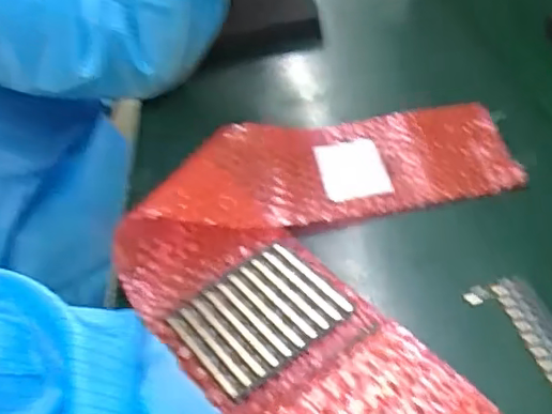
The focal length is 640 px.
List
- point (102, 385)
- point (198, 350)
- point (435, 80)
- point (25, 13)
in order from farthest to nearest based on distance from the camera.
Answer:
point (435, 80) → point (25, 13) → point (198, 350) → point (102, 385)

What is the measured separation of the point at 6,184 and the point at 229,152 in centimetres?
34.2

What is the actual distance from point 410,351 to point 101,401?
0.18 metres

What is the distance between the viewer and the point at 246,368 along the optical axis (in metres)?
0.40

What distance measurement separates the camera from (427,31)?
2.877 feet

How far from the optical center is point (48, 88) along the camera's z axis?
2.004 ft

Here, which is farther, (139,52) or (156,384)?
(139,52)

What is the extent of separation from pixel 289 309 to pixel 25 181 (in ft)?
1.43

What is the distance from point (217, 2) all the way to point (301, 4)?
154 millimetres

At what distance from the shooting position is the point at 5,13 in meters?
0.58

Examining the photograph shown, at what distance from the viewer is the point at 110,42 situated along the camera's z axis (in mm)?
589

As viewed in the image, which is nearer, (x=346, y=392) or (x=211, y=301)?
(x=346, y=392)

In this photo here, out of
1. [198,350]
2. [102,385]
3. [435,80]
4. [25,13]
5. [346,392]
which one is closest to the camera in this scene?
[102,385]

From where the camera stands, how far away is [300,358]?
15.65 inches

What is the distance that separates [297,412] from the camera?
365 mm

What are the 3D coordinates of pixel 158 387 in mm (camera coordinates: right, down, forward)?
(-53, 84, 305)

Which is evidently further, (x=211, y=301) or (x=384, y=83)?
(x=384, y=83)

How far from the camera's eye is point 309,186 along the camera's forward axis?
1.629 feet

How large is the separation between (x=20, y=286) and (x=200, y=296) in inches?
6.53

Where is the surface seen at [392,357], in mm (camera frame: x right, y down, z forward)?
(71, 91, 381)

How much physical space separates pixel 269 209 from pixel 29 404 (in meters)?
0.25

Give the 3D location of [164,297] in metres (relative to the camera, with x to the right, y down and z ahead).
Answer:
(-0.076, 0.063, 0.455)

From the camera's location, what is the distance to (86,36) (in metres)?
0.59
